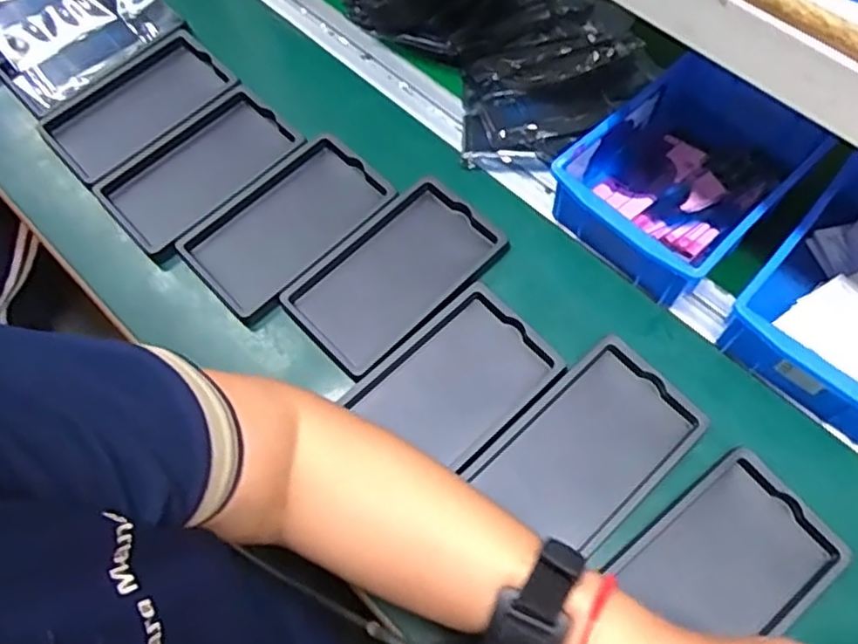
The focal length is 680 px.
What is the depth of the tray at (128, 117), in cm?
60.4
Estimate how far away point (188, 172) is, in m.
0.566
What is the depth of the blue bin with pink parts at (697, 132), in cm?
52.1
